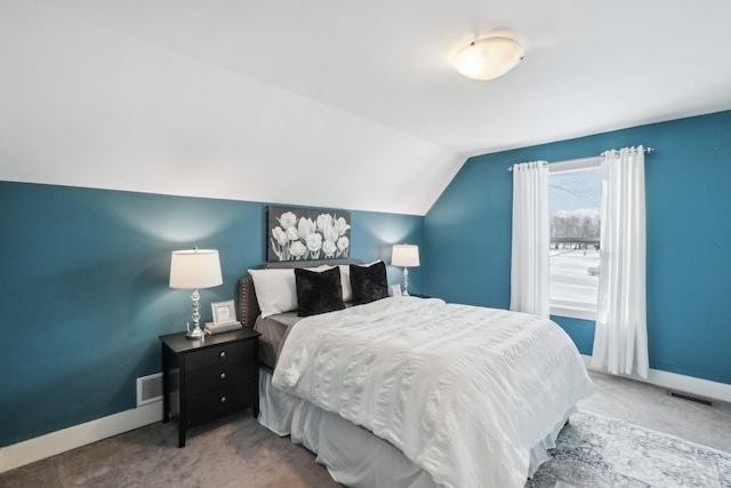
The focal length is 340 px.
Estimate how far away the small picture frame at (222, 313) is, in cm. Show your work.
Edge pixels: (211, 313), (235, 310)
Physical span ≈ 19.9 cm
Span in pixels = sqrt((235 - 211)^2 + (313 - 310)^2) = 24 px
Depth = focal length * physical span / span in pixels = 340 * 19.9 / 24 = 281.9 cm
